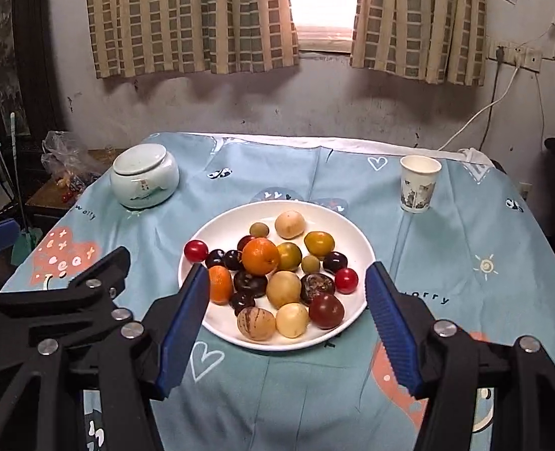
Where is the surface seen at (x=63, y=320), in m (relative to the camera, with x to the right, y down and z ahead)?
(-0.077, 0.037, 0.088)

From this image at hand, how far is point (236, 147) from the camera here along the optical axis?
687mm

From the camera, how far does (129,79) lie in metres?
1.147

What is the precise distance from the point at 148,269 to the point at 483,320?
0.466m

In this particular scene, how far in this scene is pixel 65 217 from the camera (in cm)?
50.5

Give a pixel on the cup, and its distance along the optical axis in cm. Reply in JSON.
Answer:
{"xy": [419, 184], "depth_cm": 45.8}

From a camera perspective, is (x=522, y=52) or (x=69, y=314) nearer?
(x=69, y=314)

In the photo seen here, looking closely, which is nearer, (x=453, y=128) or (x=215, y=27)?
(x=215, y=27)

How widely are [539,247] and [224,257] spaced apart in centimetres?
50.4

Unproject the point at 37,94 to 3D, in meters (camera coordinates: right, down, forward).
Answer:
(-1.222, -0.608, 1.100)

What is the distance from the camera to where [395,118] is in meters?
1.053

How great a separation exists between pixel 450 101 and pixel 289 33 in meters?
0.642

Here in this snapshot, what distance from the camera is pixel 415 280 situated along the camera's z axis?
38.9 centimetres

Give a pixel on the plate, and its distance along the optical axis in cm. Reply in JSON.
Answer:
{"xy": [359, 259], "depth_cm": 40.8}

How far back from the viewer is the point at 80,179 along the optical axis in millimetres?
1065

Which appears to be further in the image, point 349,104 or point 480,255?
point 349,104

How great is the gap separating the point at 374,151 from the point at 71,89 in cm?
150.5

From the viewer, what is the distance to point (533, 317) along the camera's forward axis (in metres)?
0.296

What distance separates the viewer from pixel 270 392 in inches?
11.53
